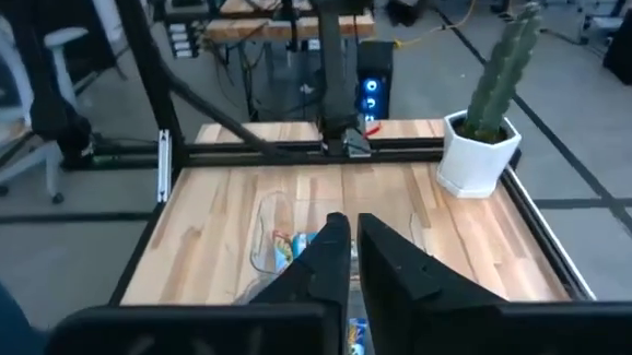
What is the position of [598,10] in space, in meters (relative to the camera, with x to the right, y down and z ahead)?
(3.224, -1.905, 3.892)

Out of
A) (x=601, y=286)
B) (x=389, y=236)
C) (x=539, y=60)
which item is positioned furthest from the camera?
(x=539, y=60)

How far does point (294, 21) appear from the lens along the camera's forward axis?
1605 millimetres

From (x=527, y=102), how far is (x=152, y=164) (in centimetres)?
274.6

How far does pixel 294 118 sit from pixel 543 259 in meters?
1.896

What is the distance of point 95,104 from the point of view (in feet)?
9.074

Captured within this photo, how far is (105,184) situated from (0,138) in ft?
3.312

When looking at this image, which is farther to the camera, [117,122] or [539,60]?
[539,60]

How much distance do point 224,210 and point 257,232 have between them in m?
0.096

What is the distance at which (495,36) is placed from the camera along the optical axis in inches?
144.10

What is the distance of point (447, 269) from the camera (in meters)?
0.070

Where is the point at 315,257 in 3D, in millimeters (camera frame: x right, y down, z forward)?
(0, 17, 76)

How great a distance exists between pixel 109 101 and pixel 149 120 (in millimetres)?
516

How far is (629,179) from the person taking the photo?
1.966 metres

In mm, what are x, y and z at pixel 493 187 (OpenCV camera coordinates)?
(367, 20, 724)

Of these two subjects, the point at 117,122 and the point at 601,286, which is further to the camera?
the point at 117,122

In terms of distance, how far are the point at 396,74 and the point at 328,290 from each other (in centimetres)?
321.4

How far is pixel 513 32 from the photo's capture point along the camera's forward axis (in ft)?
1.773

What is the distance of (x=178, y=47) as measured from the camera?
175.8 centimetres

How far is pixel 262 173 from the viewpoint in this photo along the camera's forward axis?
2.697ft

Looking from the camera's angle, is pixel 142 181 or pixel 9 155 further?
pixel 9 155

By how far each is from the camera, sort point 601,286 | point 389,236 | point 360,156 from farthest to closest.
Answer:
point 601,286 > point 360,156 > point 389,236

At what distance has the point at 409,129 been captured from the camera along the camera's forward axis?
3.023ft
